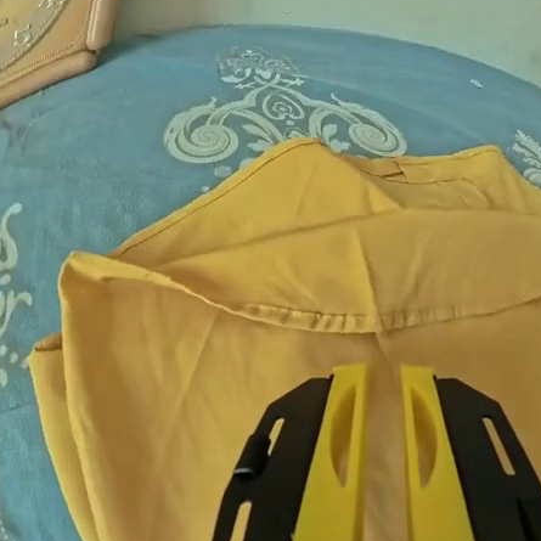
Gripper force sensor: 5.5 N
Input: How far into the scene is the surface at <110, 489>, counting from the camera (cm)? Just the number.
Output: 15.9
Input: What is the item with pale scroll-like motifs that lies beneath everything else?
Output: It is a blue fabric cover with an ornate pattern.
Input: Tell me how far it is between the yellow t-shirt @ <343, 274> and the surface at <333, 326>. (in cm) Just the number.
Output: 3.7
Input: Which is further into the scene, the yellow t-shirt @ <343, 274> or the surface at <232, 120>?
Output: surface at <232, 120>
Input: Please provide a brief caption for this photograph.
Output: Yellow garment on a blue patterned surface
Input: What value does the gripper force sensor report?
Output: The gripper force sensor reports 5.5 N.
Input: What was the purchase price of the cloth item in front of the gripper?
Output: The photo cannot show its price.
